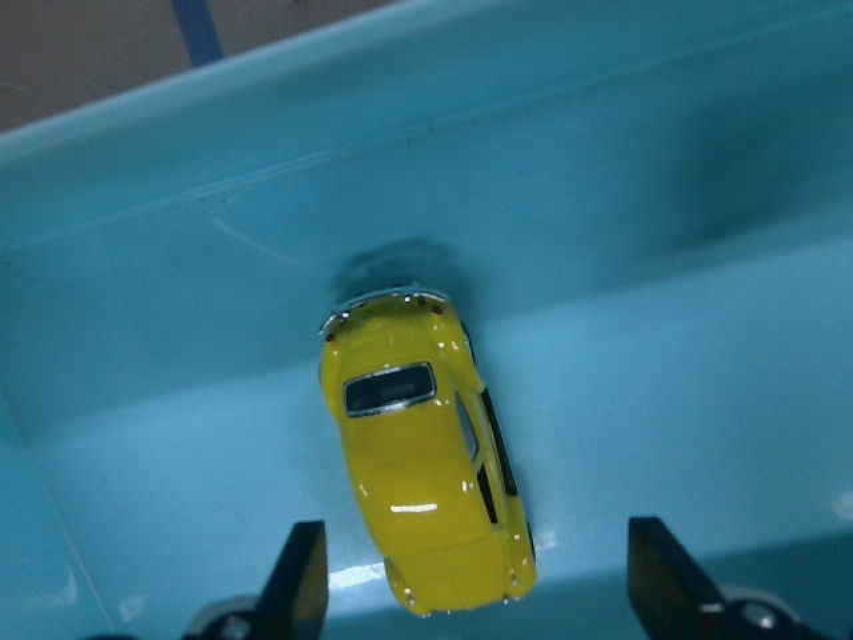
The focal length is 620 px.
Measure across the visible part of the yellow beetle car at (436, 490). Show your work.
Physical size ~ 10.1 cm
Opposite edges: (374, 292), (473, 607)
Size in pixels = sqrt((473 - 374)**2 + (607 - 292)**2) = 330 px
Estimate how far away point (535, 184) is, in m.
0.179
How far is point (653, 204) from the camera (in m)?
0.177
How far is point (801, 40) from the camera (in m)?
0.161
